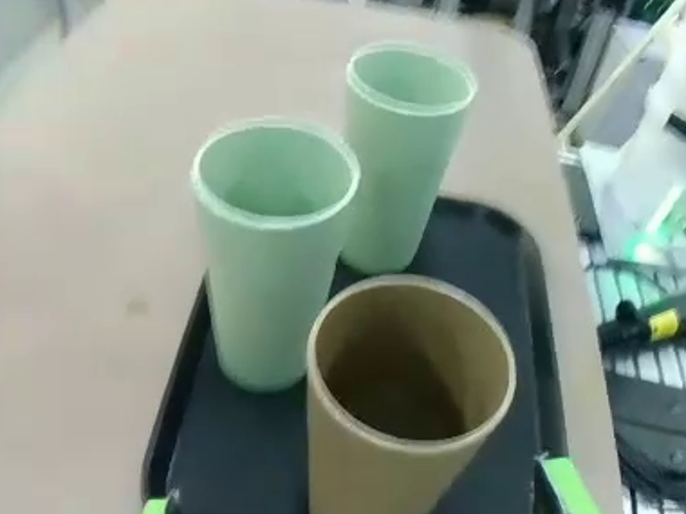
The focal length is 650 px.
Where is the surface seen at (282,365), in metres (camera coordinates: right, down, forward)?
(-0.037, 0.065, 0.390)

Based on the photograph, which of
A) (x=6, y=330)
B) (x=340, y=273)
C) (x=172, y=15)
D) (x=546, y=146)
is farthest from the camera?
(x=172, y=15)

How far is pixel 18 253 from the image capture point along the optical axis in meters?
0.46

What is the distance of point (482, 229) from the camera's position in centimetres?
54.6

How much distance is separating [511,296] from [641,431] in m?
0.22

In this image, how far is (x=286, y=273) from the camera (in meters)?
0.32

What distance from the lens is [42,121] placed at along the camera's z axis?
572mm

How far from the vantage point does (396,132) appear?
1.275 ft

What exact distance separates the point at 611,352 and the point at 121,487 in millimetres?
511

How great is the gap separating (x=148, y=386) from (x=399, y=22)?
600 mm

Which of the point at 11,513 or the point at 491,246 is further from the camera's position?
the point at 491,246

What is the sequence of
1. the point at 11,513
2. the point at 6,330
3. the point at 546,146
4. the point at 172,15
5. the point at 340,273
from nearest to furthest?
the point at 11,513
the point at 6,330
the point at 340,273
the point at 546,146
the point at 172,15

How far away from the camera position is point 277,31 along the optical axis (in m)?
0.75

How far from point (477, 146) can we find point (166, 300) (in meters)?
0.35

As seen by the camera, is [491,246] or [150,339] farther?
[491,246]

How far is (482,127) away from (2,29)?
6.856 ft

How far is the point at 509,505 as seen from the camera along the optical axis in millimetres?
370

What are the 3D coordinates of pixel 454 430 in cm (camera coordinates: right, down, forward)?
(5.5, 8.7, 31.9)

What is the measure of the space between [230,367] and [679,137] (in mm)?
566

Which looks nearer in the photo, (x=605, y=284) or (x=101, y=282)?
(x=101, y=282)

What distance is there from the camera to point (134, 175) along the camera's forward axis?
1.762ft

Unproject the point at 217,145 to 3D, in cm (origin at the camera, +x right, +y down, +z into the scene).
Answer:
(-6.6, -5.9, 33.7)

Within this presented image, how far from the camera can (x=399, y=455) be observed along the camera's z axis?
22.6 cm
